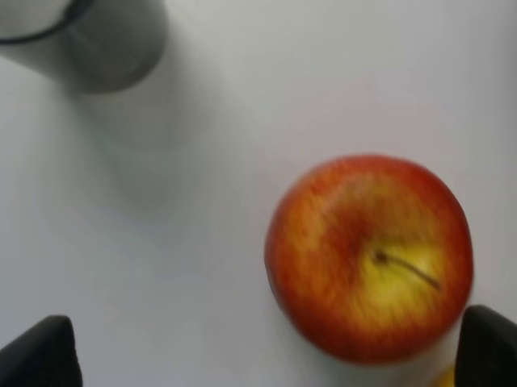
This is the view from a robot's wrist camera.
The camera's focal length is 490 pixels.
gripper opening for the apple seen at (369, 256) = 7.1 cm
